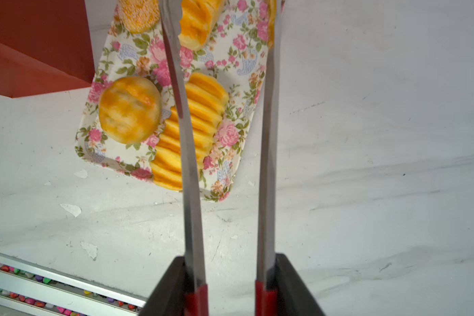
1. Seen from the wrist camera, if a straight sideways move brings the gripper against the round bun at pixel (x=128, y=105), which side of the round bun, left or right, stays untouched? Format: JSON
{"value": "left"}
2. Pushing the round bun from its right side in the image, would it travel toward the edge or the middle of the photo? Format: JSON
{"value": "the edge"}
